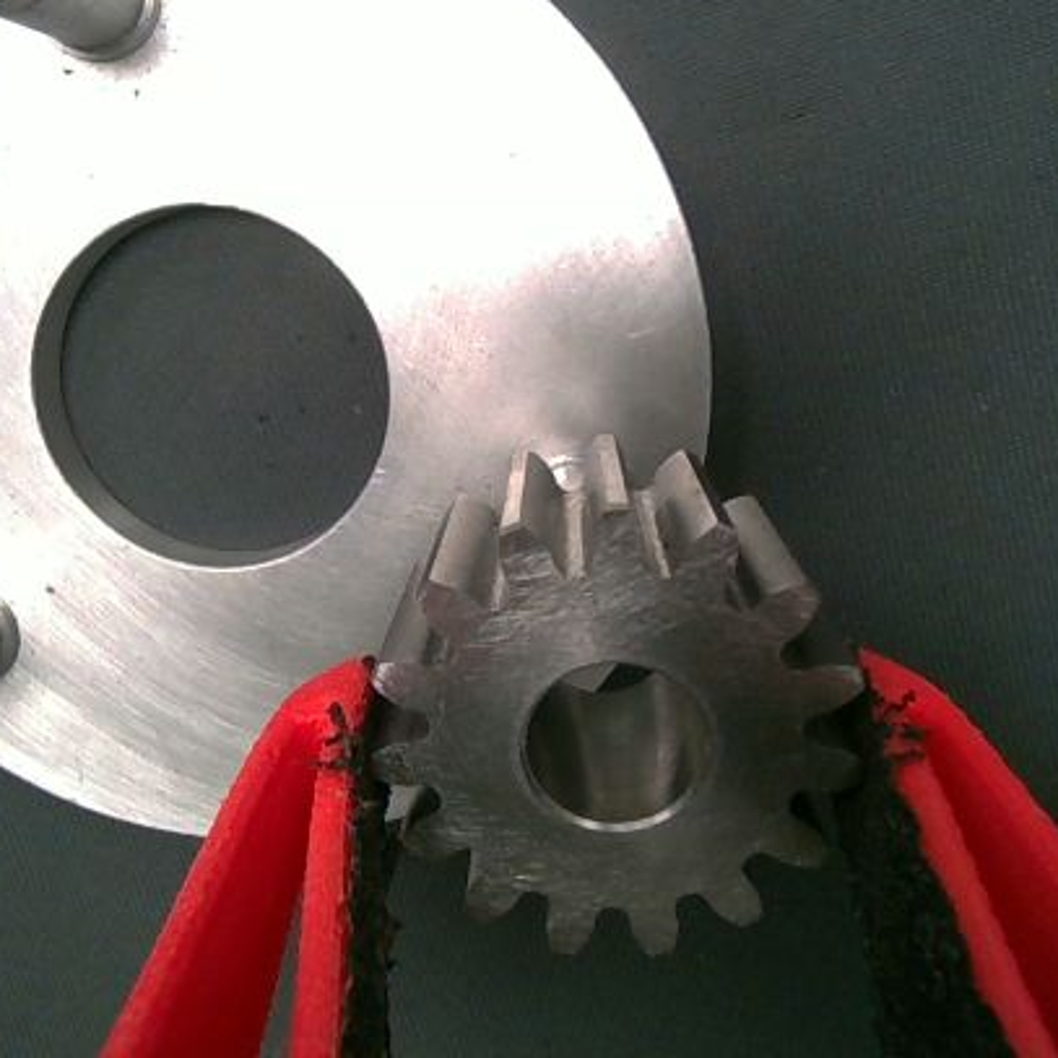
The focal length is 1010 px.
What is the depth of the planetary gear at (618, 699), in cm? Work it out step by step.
Actual size ~ 3.9 cm
Opposite edges: (418, 606), (826, 796)
Size in the image = sqrt((826 - 418)**2 + (796 - 606)**2) = 450 px
Depth = focal length * actual size / size in the image = 1010 * 3.9 / 450 = 8.8 cm
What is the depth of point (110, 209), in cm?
13.5
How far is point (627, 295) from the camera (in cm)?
13.4
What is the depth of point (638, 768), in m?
0.09
